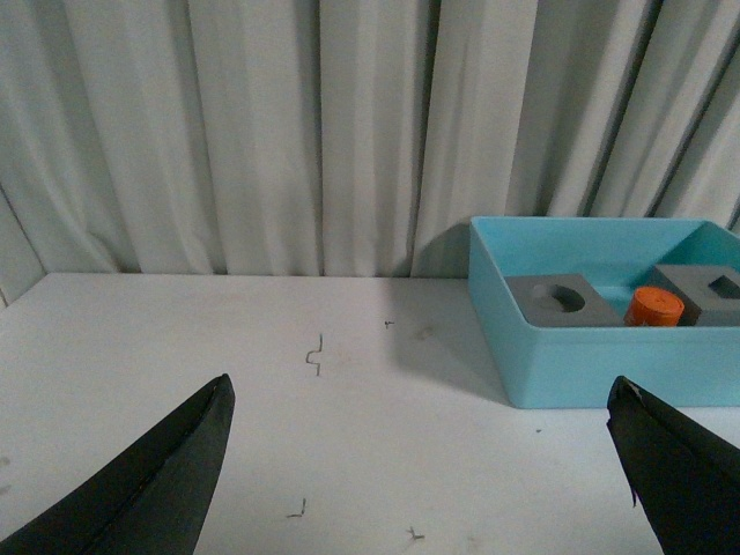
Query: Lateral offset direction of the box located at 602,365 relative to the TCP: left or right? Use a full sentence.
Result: The lateral correction needed for the box located at 602,365 is to the right.
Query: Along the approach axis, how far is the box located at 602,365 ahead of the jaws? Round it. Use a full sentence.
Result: Depth-wise, along the approach, the box located at 602,365 lies in front of the fingers by 24 cm.
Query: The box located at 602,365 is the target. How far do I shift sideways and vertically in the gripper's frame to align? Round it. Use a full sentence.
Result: To center the box located at 602,365 on the tool axis, the gripper moves 20 cm to the right and 20 cm down.
